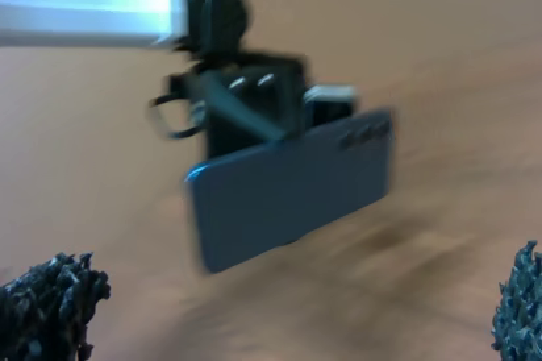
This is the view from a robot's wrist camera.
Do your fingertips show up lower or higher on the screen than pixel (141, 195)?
The fingertips are lower in the 2D image.
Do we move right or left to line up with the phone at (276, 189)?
With respect to the fingers, the phone at (276, 189) is located on the left.
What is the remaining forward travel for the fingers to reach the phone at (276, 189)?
Only counting the approach direction, the phone at (276, 189) is forward of the fingertip plane by 15.3 cm.
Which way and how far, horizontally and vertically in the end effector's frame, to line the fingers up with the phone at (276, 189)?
The alignment correction needed for the phone at (276, 189) in the end effector's frame is 1.6 cm to the left and 7.7 cm down.
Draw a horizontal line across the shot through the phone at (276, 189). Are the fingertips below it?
Yes.
